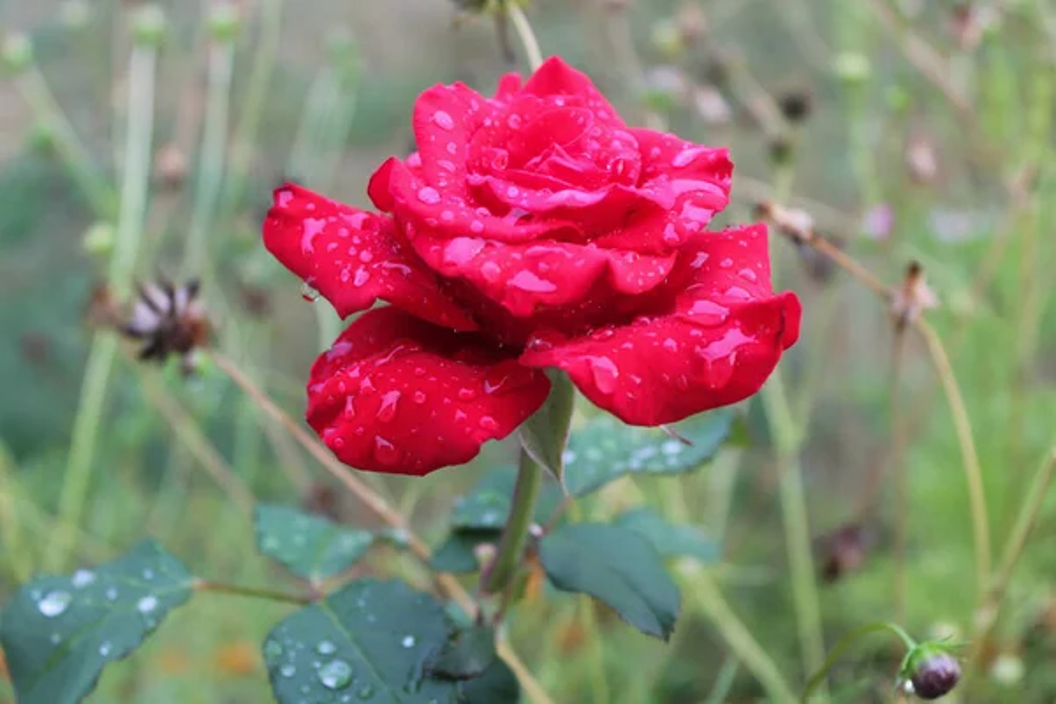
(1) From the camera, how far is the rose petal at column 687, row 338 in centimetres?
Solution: around 24.0 cm
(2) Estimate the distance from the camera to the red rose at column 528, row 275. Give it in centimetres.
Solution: around 23.6 cm
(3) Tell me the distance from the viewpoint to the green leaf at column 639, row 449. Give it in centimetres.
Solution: around 31.9 cm
